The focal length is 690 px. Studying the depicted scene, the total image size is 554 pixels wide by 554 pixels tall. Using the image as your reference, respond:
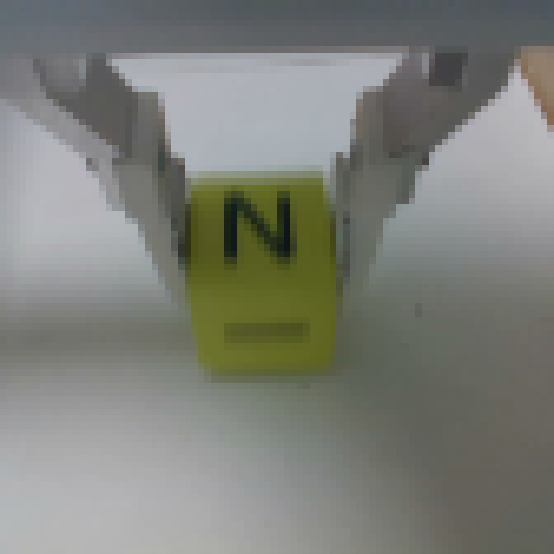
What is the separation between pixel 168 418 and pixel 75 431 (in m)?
0.02

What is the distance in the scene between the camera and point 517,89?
26.1cm

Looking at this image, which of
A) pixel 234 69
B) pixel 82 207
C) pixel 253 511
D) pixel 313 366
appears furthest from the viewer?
pixel 234 69

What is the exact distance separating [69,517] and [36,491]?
0.037 feet

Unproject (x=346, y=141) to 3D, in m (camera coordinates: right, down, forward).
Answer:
(0.022, -0.048, 0.245)

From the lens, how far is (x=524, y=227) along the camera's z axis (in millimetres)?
217

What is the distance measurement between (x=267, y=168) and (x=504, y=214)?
3.13 inches

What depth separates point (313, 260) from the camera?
0.604 ft

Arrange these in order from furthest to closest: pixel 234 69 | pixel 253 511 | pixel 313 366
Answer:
1. pixel 234 69
2. pixel 313 366
3. pixel 253 511

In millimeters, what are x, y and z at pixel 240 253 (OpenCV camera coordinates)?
(-11, -6, 184)

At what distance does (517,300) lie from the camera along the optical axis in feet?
0.66

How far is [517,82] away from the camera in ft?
0.86

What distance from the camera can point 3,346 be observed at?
0.644 ft

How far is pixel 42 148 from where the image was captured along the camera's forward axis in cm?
24.7

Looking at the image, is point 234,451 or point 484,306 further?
point 484,306

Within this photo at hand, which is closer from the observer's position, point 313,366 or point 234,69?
point 313,366

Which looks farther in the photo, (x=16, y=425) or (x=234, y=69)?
(x=234, y=69)

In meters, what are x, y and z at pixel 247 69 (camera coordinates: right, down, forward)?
(-0.014, -0.082, 0.272)

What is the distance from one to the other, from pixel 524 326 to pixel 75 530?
5.05 inches

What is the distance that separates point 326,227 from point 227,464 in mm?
68

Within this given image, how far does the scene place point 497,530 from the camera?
16.1 centimetres

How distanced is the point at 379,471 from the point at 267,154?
0.12 m

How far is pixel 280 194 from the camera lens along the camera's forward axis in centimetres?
19.4
